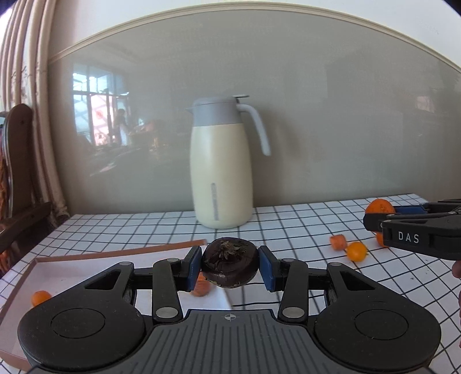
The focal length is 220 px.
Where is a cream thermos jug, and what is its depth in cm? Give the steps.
Position in the image: (221, 178)
Endpoints: (225, 96), (235, 226)
Span in pixels = √((235 − 225)² + (226 − 96)²) = 130 px
Actual span ≈ 27.0 cm
Distance from the camera = focal length × actual span / span in pixels = 220 × 27.0 / 130 = 45.7 cm
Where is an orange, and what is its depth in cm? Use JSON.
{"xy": [356, 251], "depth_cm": 30.6}
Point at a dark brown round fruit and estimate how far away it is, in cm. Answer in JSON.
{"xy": [229, 260], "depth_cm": 13.1}
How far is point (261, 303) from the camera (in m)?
0.26
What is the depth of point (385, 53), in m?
0.43
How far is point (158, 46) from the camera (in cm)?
45.3
